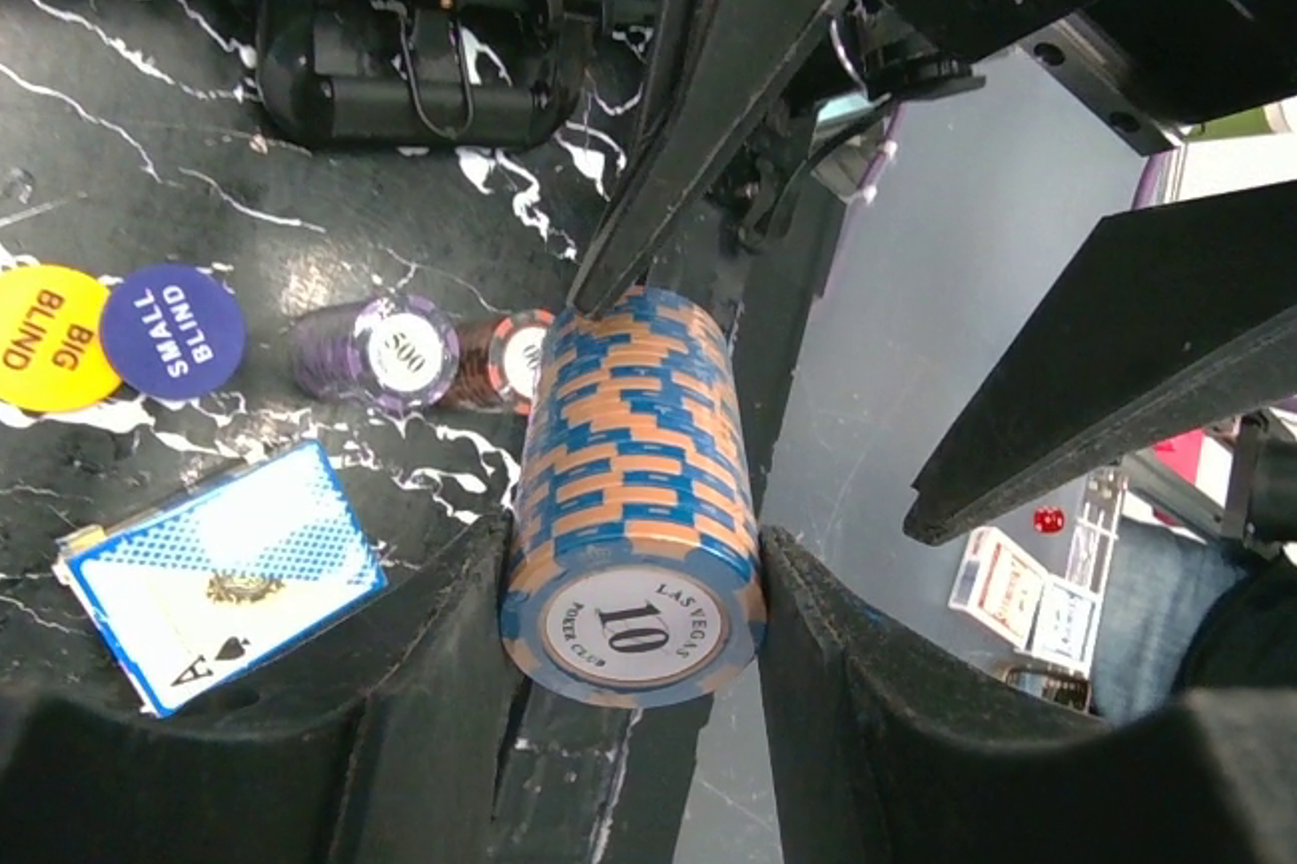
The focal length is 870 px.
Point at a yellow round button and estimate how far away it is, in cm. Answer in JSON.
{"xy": [30, 352], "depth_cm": 28.1}
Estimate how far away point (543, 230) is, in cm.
40.4
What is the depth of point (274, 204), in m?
0.329
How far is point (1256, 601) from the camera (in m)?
0.945
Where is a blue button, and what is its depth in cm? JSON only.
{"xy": [172, 324], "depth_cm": 30.3}
